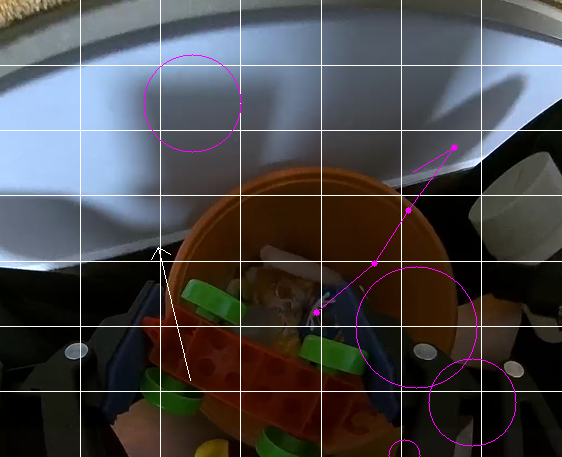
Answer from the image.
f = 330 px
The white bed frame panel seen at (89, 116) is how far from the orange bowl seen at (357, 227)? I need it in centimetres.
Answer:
26.4 cm.
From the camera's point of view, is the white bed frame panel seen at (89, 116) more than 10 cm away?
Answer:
Yes.
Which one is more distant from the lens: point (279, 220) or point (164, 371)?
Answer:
Point (279, 220).
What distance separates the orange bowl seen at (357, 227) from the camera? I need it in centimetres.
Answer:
33.3 cm.
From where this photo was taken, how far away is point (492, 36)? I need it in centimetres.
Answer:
19.2 cm.
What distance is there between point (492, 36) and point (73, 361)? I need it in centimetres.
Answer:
31.8 cm.
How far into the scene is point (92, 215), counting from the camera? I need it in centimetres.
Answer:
28.1 cm.
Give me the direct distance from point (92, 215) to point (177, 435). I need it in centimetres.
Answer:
34.5 cm.
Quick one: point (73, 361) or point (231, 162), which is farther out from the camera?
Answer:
Point (231, 162).
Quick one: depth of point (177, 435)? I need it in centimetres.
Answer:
40.1 cm.
